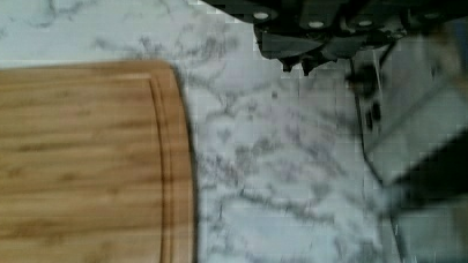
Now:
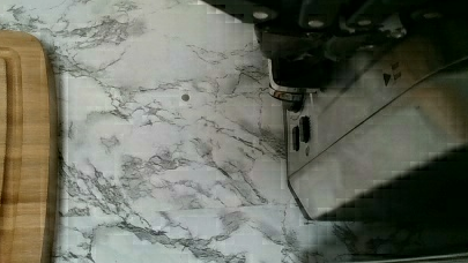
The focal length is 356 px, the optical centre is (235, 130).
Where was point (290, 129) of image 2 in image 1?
[363, 114]
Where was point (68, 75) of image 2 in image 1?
[189, 87]
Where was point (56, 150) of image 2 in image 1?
[189, 144]
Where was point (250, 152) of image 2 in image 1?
[329, 135]
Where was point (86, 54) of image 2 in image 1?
[198, 69]
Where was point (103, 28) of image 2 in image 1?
[208, 48]
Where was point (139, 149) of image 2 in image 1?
[245, 138]
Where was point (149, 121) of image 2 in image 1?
[250, 116]
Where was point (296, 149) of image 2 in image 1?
[370, 129]
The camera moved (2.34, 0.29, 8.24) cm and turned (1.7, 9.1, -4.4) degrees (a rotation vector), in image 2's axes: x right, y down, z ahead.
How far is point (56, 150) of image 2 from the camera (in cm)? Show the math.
Match in image 1: (189, 144)
Lens distortion: small
With the camera's turn undone = (189, 144) rotated by (-1.7, -9.1, 4.4) degrees = (128, 149)
Parallax in x = 128 - 56 = 72 px
Pixels from centre = 128 - 235 = -107 px
Depth = (focal length * move right - pixels from centre * move ahead) / parallax = (356 * 2.34 - (-107) * 8.24) / 72 = (833.04 - (-881.68)) / 72 = 1714.72 / 72 = 23.8 cm
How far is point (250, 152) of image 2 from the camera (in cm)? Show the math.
Match in image 1: (329, 135)
Lens distortion: small
With the camera's turn undone = (329, 135) rotated by (-1.7, -9.1, 4.4) degrees = (270, 150)
Parallax in x = 270 - 250 = 20 px
Pixels from centre = 270 - 235 = 35 px
Depth = (focal length * move right - pixels from centre * move ahead) / parallax = (356 * 2.34 - 35 * 8.24) / 20 = (833.04 - 288.4) / 20 = 544.64 / 20 = 27.2 cm
